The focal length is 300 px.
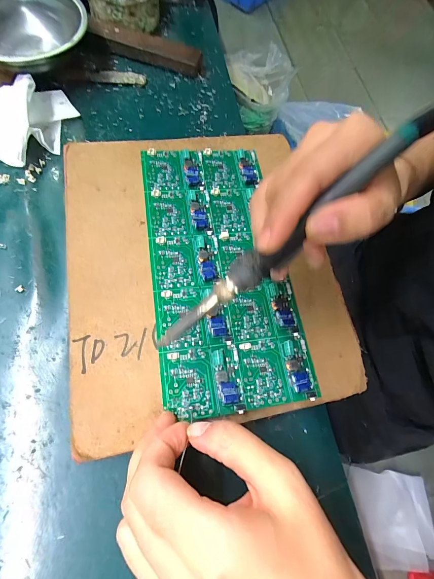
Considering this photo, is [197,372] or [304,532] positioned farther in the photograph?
[197,372]

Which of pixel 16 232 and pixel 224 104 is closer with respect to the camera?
pixel 16 232

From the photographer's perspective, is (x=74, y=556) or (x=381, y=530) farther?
(x=381, y=530)

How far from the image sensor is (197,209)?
0.801ft

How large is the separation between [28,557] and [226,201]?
10.74 inches

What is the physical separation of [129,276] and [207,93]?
256mm

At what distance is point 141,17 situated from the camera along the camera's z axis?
0.37 m

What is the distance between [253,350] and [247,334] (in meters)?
0.01

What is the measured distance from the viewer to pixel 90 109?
317 mm

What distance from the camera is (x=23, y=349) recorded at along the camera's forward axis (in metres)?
0.22

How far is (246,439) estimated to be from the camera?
0.15 m

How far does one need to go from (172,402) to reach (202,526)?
82mm

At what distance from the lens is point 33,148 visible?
0.28 meters

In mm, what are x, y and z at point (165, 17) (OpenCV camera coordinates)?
(-72, -375, 414)

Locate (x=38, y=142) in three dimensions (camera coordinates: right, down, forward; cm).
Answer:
(-16.8, -13.8, 28.1)

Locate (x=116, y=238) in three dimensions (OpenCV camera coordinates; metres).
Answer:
(-0.081, -0.041, 0.242)

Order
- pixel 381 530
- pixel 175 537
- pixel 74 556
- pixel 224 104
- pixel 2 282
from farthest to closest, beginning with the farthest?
1. pixel 381 530
2. pixel 224 104
3. pixel 2 282
4. pixel 74 556
5. pixel 175 537

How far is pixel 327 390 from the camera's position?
22.1 cm

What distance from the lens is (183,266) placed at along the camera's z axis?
229 millimetres

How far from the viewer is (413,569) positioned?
2.788ft

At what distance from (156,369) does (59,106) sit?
29.1 cm

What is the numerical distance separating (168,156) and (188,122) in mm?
88

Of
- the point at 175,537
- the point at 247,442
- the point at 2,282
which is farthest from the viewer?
the point at 2,282
